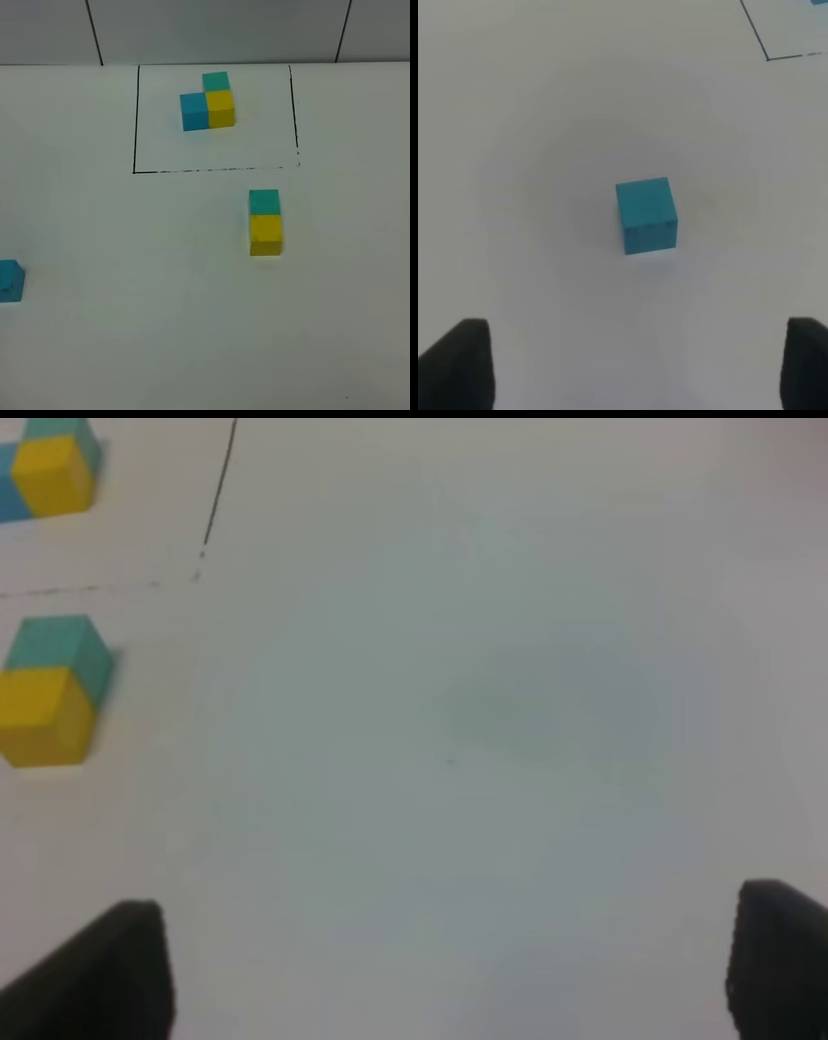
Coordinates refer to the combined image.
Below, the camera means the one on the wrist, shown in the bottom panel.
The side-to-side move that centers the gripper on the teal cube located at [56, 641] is 16.8 cm left.
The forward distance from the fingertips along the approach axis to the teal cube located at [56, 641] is 25.4 cm.
